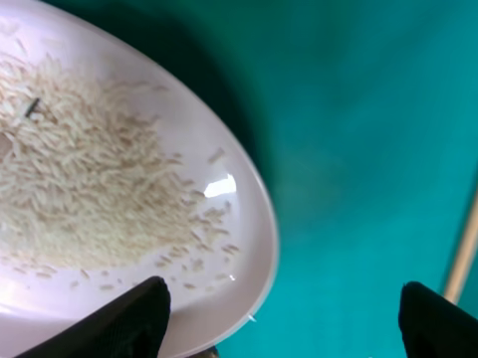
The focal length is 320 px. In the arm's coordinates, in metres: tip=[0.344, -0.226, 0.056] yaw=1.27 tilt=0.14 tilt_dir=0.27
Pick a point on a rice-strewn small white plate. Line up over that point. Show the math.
Rice-strewn small white plate: pixel (22, 306)
Where the gripper would land: (275, 187)
Gap right in the image ≈ -0.136 m
Gap up in the image ≈ -0.071 m
Image right, in the arm's axes = (cos(yaw), sin(yaw)) = (cos(1.27), sin(1.27)) = (0.296, 0.955)
Image up, in the arm's axes = (-sin(yaw), cos(yaw)) = (-0.955, 0.296)
Move = gap right * image right + gap up * image up = -0.136 * (0.296, 0.955) + (-0.071) * (-0.955, 0.296) = (0.028, -0.151) m
New position = tip + move = (0.344, -0.226) + (0.028, -0.151) = (0.372, -0.377) m
Length of the move = sqrt(0.028^2 + (-0.151)^2) = 0.154 m
Already lined up (within 0.02 m)? 0.154 >= 0.02, so no
